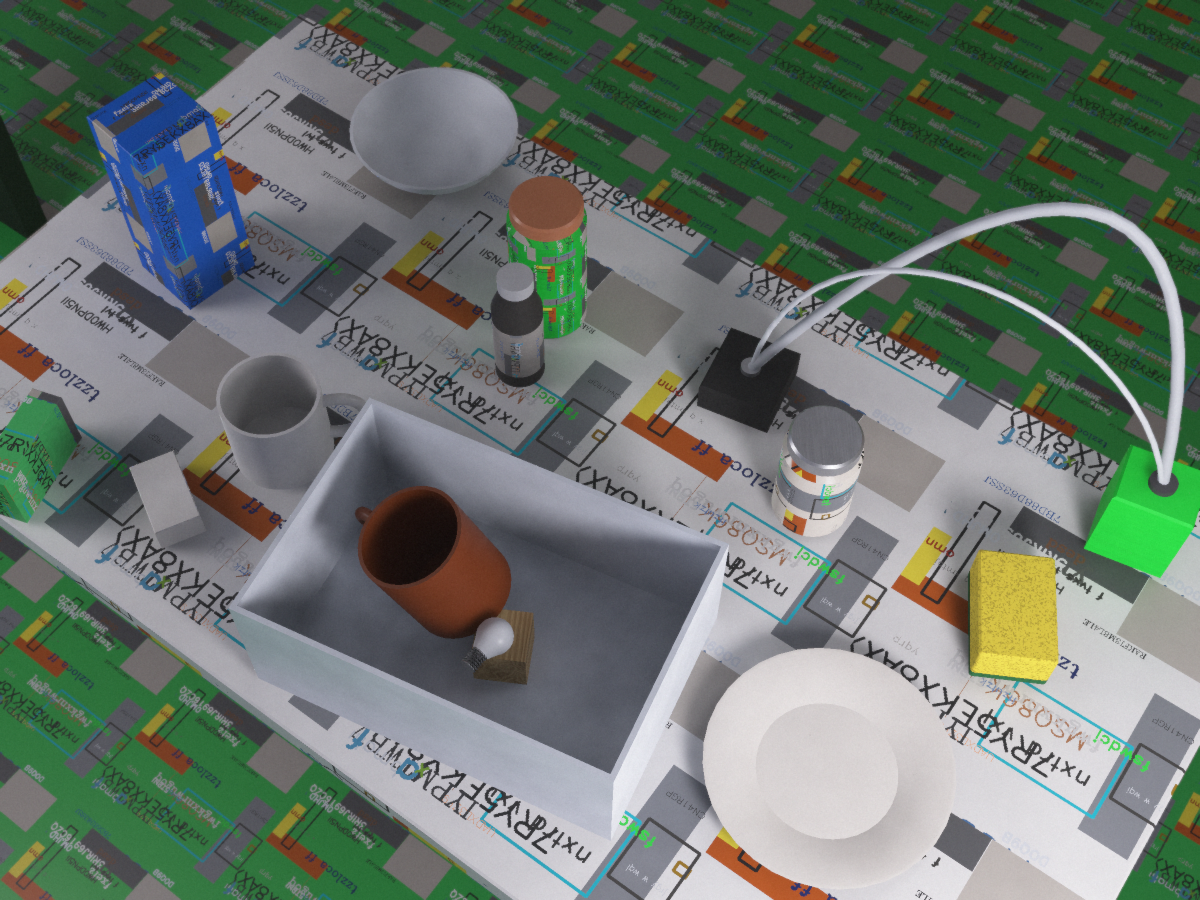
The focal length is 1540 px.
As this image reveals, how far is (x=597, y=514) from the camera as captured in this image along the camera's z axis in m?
1.163

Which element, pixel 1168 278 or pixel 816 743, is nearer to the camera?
pixel 1168 278

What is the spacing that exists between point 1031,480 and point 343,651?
1.918ft

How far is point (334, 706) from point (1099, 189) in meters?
1.937

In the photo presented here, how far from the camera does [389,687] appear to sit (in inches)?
42.09

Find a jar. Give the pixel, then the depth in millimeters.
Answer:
(551,248), 1256 millimeters

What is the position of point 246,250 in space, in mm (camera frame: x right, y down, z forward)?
(-318, -180, 1385)

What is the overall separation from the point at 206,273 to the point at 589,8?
5.543 ft

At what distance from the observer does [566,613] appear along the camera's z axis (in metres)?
1.218

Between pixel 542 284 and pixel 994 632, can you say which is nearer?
pixel 994 632

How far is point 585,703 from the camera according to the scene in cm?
117.7

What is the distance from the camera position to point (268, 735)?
6.888 feet

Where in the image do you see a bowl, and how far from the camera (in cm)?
(433,130), 149.5 cm

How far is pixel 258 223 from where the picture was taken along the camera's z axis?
1435 millimetres

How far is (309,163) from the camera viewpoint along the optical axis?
147.6 cm

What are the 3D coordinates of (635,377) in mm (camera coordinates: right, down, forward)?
(31, -63, 1345)

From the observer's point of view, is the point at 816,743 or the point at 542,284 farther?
the point at 542,284

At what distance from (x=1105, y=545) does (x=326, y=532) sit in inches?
24.45

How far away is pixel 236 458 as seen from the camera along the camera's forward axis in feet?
4.167
